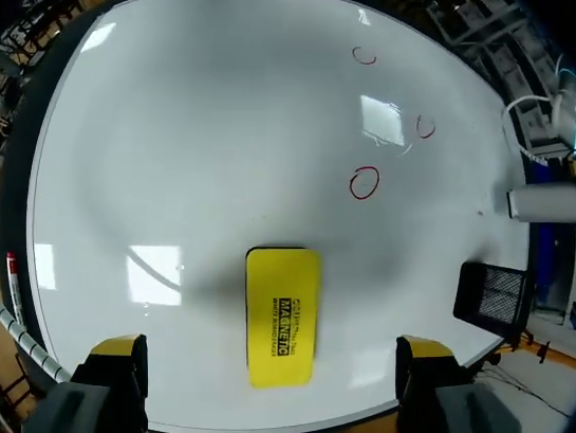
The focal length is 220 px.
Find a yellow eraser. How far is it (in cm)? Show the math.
Position in the image: (281, 275)
Edges: (247, 318), (316, 318)
Apparent size = 316 - 247 = 69 px
Physical size ≈ 4.8 cm
Distance = focal length · physical size / apparent size = 220 · 4.8 / 69 = 15.3 cm
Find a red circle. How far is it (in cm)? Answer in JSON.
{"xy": [364, 168], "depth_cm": 17.5}
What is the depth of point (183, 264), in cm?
16.0
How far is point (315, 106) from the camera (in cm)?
16.7
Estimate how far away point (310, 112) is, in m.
0.166
